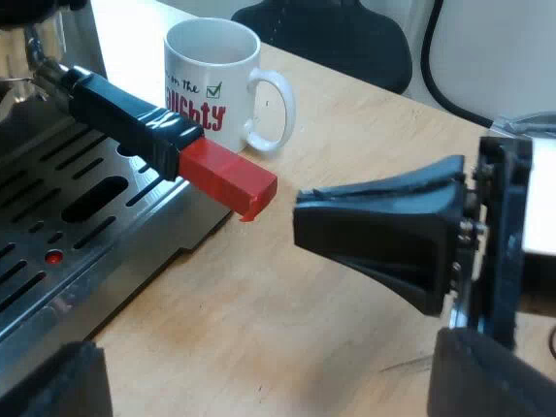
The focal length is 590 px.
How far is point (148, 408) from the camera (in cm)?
35.8
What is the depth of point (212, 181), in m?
0.276
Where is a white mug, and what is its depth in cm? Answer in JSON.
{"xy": [212, 53], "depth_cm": 53.5}
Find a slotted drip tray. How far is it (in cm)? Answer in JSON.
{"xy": [44, 217], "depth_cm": 38.3}
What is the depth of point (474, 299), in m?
0.208
